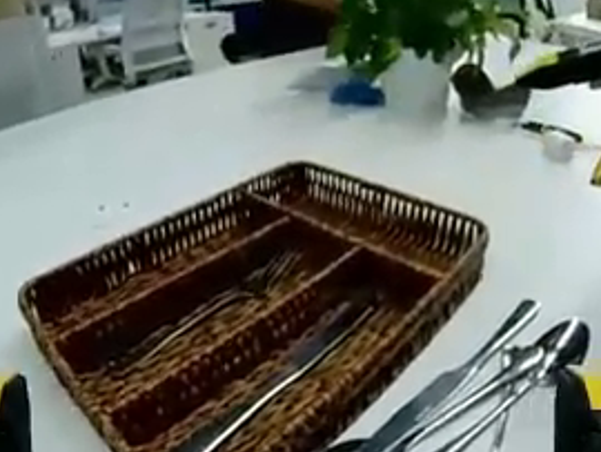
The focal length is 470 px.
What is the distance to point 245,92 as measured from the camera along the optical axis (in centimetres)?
105.0

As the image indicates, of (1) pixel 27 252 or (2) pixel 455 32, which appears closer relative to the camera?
(1) pixel 27 252

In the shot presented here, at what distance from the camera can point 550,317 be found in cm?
36.9

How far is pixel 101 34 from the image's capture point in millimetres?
2391

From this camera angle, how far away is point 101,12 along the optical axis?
12.369 feet

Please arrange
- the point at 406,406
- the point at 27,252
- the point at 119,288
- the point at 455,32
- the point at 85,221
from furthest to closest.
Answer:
the point at 455,32, the point at 85,221, the point at 27,252, the point at 119,288, the point at 406,406

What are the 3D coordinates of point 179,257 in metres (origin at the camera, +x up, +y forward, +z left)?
(-0.033, 0.465, 0.122)

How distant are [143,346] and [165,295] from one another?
0.05 meters

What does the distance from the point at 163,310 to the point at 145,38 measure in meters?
2.39

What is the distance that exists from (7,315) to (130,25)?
229.6cm

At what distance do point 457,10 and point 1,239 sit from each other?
738 mm

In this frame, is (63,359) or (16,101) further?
(16,101)

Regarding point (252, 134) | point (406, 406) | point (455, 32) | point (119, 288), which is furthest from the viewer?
point (252, 134)

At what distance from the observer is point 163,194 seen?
1.959 ft

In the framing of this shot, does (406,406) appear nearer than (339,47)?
Yes

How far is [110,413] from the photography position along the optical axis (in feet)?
0.82

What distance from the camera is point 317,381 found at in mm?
326

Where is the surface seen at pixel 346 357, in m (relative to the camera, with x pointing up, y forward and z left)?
(-0.100, 0.346, -0.035)

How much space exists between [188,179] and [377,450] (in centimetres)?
46.8

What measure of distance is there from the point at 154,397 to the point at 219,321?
0.12 metres

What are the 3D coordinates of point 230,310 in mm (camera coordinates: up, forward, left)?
(-73, 394, 59)

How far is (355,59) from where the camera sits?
789 millimetres

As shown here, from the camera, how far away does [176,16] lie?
2431mm
